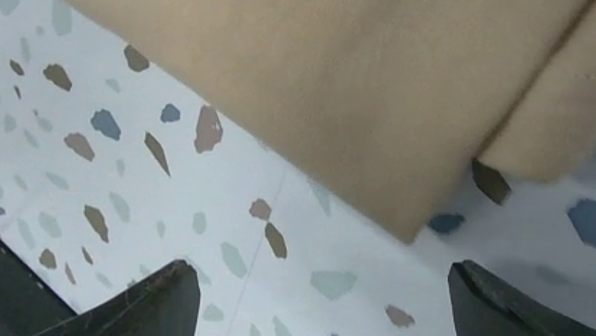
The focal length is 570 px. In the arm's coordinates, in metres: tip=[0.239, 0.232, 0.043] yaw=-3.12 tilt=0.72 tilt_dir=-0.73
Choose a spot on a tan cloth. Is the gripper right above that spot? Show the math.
Tan cloth: pixel (403, 15)
Going straight down, the gripper lands at: (379, 226)
Error right in the image ≈ 0.020 m
Error up in the image ≈ 0.066 m
Image right, in the arm's axes = (cos(yaw), sin(yaw)) = (cos(-3.12), sin(-3.12)) = (-1.000, -0.022)
Image up, in the arm's axes = (-sin(yaw), cos(yaw)) = (0.022, -1.000)
Move = error right × image right + error up × image up = 0.020 × (-1.000, -0.022) + 0.066 × (0.022, -1.000) = (-0.019, -0.066) m
New position = tip + move = (0.239, 0.232) + (-0.019, -0.066) = (0.220, 0.166) m
Length of the move = √((-0.019)² + (-0.066)²) = 0.069 m
Lined up (within 0.02 m)? 0.069 ≥ 0.02, so no
